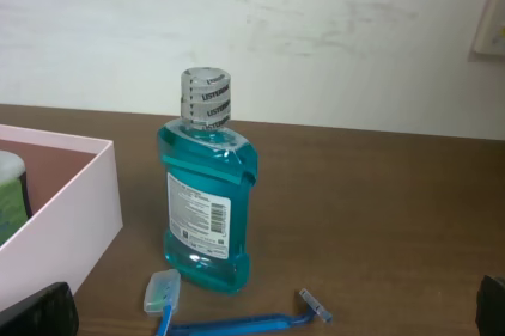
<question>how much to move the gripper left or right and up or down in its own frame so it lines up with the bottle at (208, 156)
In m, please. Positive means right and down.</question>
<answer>[-0.036, 0.030]</answer>
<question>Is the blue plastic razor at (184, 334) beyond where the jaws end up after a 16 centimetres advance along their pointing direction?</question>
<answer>No.</answer>
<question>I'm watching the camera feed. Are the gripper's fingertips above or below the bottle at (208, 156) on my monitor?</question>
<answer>Below.</answer>
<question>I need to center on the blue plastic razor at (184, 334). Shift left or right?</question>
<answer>left</answer>
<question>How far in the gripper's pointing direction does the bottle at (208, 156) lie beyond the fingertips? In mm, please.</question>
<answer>158</answer>
